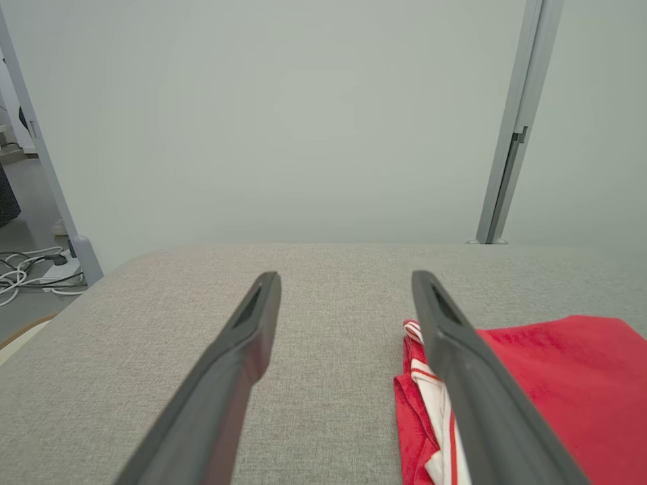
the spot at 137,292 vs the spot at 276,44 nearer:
The spot at 137,292
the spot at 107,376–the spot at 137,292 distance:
5.3 inches
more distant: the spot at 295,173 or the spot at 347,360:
The spot at 295,173
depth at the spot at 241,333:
3.0 inches
